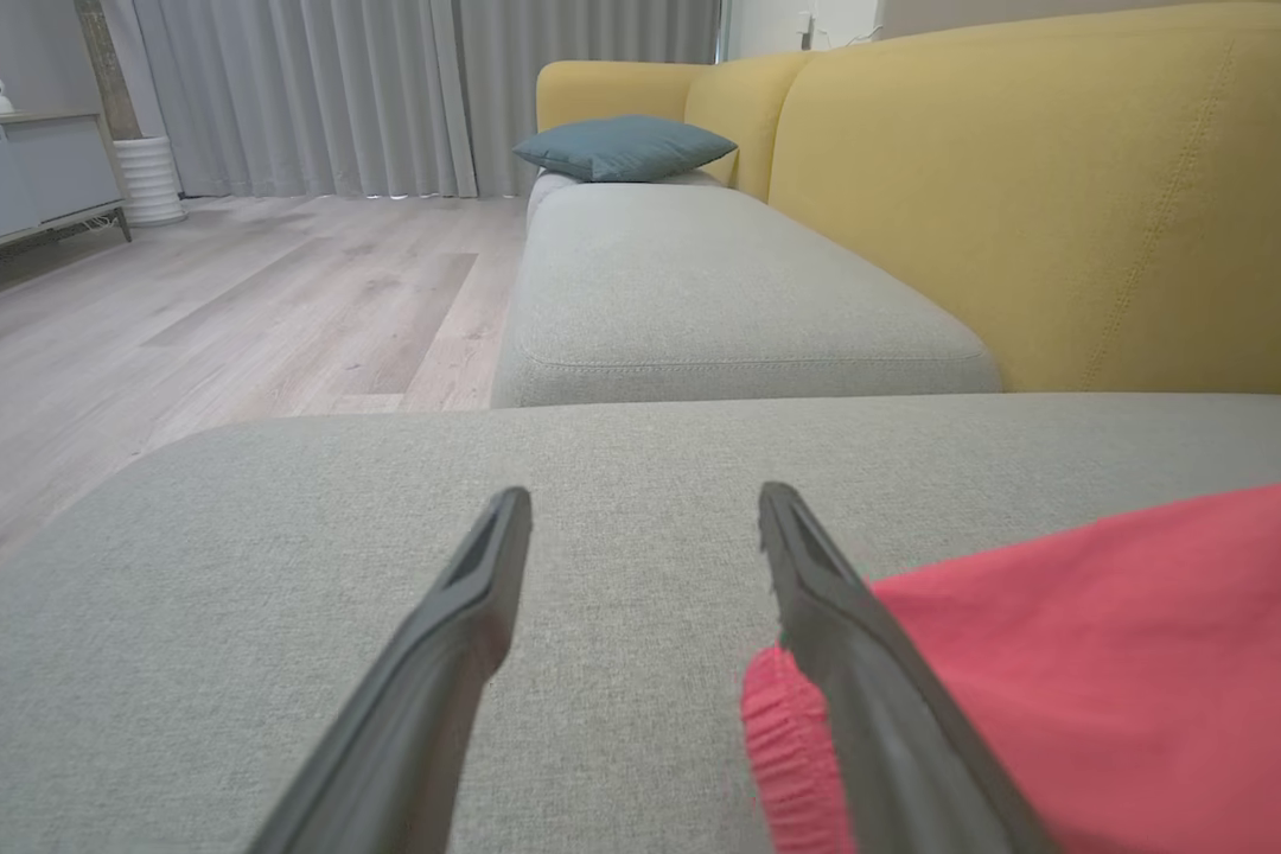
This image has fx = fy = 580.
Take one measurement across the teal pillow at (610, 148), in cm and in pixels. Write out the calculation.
Physical span ~ 64.9 cm
Opposite edges: (515, 148), (734, 148)
Apparent span = 734 - 515 = 219 px
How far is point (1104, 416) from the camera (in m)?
0.406
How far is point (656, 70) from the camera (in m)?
2.492
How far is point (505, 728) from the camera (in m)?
0.197
